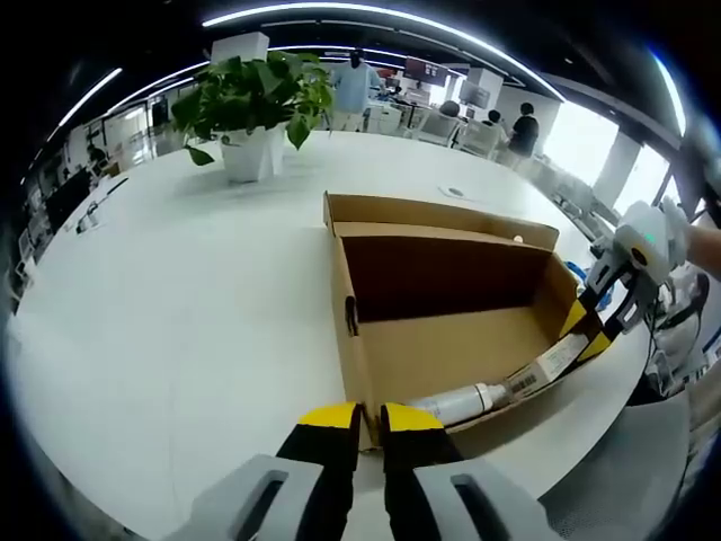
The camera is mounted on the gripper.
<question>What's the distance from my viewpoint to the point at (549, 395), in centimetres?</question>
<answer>It's roughly 21.2 centimetres from the lens.</answer>
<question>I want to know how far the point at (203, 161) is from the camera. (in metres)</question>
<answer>Somewhere near 0.376 metres.</answer>
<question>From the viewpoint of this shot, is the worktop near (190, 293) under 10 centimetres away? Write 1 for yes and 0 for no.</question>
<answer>0</answer>
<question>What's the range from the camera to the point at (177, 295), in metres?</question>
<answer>That's 0.221 metres.</answer>
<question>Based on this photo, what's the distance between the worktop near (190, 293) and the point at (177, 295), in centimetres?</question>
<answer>roughly 2.2 centimetres</answer>
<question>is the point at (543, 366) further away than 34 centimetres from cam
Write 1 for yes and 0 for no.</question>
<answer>0</answer>
